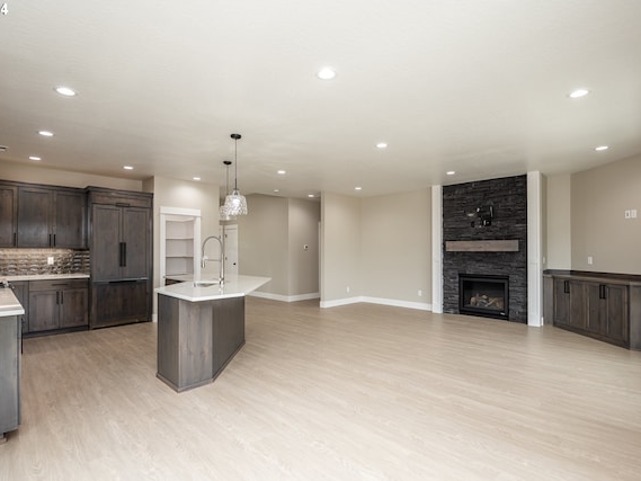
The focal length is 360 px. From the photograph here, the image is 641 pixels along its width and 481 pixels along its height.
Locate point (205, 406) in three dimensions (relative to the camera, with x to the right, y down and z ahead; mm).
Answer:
(-979, 1410, 3060)

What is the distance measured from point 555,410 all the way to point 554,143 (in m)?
3.22

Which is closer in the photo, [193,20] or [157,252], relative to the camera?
[193,20]

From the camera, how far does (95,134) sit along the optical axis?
4.13 m

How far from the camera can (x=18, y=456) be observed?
232 centimetres

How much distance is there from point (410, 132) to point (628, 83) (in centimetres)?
187

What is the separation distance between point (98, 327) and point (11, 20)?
492 centimetres

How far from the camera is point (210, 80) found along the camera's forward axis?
112 inches

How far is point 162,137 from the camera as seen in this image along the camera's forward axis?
168 inches

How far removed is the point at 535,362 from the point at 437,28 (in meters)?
3.88

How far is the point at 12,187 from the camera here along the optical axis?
17.5ft

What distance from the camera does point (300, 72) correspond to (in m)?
2.71

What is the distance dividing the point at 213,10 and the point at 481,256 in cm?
644

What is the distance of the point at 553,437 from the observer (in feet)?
8.44

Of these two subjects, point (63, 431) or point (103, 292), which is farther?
point (103, 292)

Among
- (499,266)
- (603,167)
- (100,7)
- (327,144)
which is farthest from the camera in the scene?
(499,266)

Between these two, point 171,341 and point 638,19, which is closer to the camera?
point 638,19

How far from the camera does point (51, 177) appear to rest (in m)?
5.94

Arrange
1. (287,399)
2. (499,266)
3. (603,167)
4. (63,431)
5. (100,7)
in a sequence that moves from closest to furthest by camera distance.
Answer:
(100,7), (63,431), (287,399), (603,167), (499,266)

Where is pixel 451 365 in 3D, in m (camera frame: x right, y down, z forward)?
(1.50, 1.43, 4.14)

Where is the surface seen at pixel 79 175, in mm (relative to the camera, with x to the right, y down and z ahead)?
(-4188, -1134, 6224)

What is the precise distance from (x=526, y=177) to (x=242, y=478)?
253 inches

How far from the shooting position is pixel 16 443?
8.13ft
